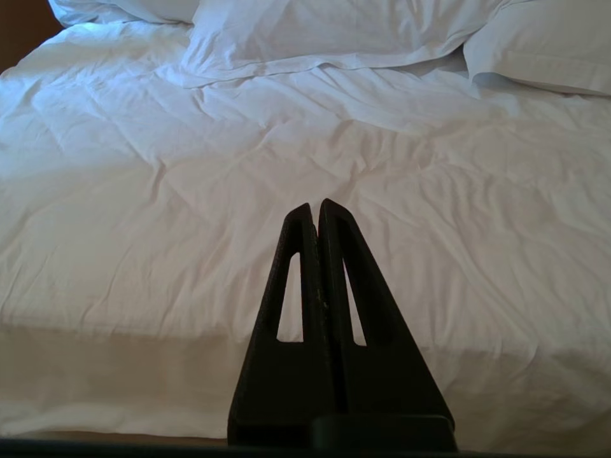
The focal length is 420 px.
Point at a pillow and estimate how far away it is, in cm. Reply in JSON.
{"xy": [257, 37], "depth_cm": 93.2}
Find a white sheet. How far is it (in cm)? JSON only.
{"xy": [82, 205], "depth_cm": 62.2}
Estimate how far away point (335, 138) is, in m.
0.744
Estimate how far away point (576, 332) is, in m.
0.462
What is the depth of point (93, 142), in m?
0.746
